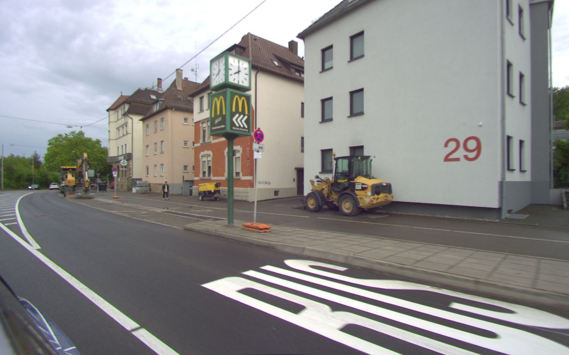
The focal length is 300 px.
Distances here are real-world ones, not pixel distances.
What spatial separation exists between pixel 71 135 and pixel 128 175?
113ft

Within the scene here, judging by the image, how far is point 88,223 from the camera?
35.3 ft

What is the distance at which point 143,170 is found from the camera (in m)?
41.9

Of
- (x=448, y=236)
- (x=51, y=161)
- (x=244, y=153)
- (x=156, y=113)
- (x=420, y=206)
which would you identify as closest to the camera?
(x=448, y=236)

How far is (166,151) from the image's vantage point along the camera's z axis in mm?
34926

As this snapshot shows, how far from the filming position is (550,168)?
13126 mm

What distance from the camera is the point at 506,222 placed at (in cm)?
1000

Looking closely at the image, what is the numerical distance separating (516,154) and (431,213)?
3.88 m

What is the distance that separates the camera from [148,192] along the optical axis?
38852 mm

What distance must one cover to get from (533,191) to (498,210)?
180 inches

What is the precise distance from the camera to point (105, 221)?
11866mm

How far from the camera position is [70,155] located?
239ft

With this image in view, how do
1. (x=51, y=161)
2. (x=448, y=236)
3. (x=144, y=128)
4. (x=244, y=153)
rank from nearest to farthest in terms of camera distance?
(x=448, y=236), (x=244, y=153), (x=144, y=128), (x=51, y=161)

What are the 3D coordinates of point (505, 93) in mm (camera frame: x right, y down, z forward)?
(7921, -2826, 10408)

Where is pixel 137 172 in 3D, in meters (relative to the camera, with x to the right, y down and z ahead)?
(-23.57, -0.57, 48.92)

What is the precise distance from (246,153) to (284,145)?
3481mm

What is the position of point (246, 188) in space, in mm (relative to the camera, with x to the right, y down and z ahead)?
(-2488, 873, 21901)

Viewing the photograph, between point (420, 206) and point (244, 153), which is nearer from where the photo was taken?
point (420, 206)

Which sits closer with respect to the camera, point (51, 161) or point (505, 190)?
point (505, 190)

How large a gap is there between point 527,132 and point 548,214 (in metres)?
3.87

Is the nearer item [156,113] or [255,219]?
[255,219]

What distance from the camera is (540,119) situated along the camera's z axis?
13.4 metres

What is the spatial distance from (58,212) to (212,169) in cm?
1250
